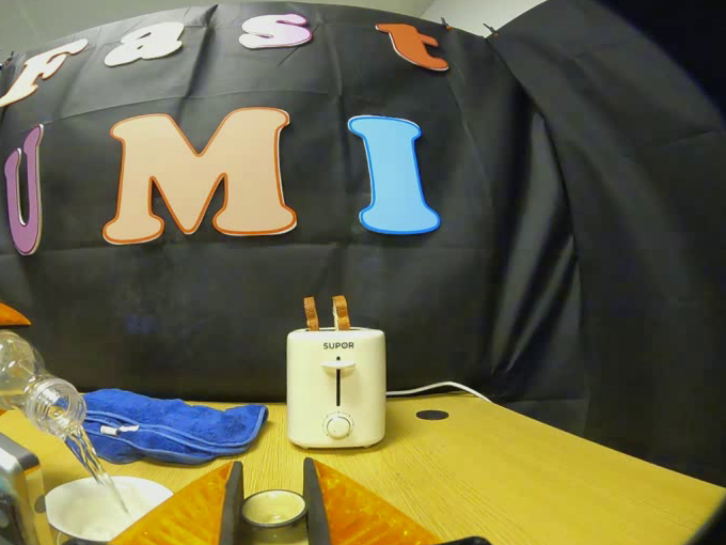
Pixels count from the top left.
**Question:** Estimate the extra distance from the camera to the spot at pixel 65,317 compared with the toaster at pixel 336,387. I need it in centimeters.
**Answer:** 12.3

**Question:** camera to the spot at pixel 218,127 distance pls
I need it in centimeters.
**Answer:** 66.7

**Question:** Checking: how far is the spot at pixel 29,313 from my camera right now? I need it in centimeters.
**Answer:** 49.2

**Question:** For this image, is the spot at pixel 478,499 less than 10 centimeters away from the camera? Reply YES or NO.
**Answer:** NO

